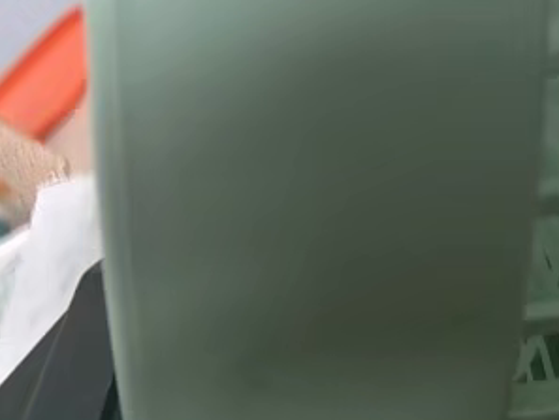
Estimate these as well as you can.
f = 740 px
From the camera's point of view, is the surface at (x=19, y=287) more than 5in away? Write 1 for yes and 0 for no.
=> 1
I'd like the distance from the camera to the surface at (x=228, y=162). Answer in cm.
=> Roughly 5.9cm.
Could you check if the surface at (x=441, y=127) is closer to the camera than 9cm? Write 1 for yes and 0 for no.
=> 1
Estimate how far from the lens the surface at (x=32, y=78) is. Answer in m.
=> Roughly 0.751m.
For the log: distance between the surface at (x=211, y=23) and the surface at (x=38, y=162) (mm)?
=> Roughly 540mm.
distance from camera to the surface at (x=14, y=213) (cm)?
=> Roughly 55.9cm.
